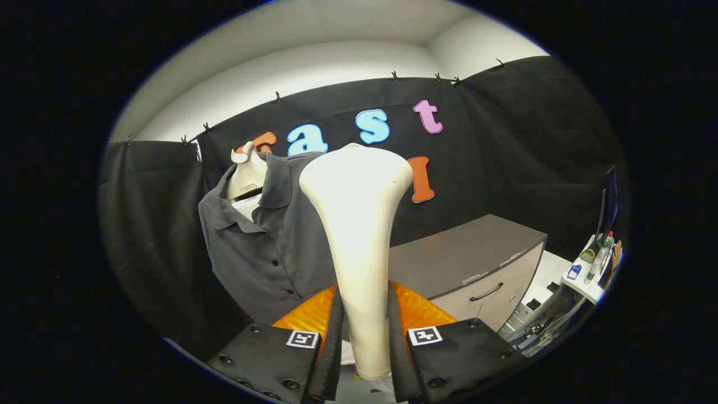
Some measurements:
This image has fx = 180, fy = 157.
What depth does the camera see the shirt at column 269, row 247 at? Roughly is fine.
46 cm from the camera.
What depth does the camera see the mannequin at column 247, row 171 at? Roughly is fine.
45 cm from the camera.
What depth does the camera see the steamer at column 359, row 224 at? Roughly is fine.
11 cm from the camera.
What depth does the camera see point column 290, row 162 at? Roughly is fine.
47 cm from the camera.
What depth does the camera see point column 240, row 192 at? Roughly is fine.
44 cm from the camera.
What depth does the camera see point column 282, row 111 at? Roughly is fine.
103 cm from the camera.
